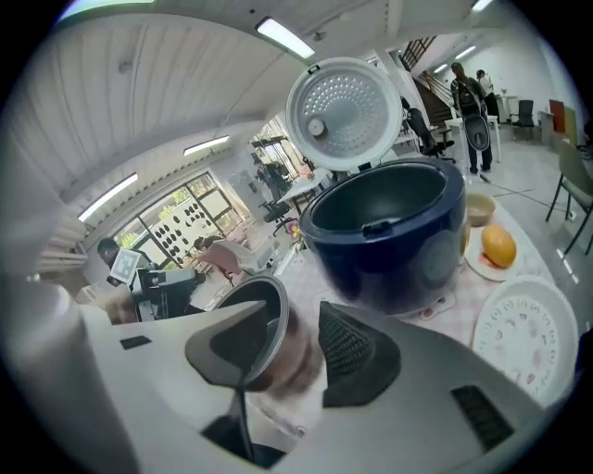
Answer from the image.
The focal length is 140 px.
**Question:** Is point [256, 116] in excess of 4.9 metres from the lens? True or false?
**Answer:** false

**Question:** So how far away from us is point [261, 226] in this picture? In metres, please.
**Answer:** Point [261, 226] sits about 3.933 metres away.

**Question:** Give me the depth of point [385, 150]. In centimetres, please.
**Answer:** Somewhere near 25.9 centimetres.

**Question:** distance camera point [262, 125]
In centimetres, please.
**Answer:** 311.7 centimetres or so.

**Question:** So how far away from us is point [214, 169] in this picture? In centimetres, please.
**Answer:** Roughly 371.8 centimetres.

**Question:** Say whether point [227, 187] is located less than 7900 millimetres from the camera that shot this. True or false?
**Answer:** true

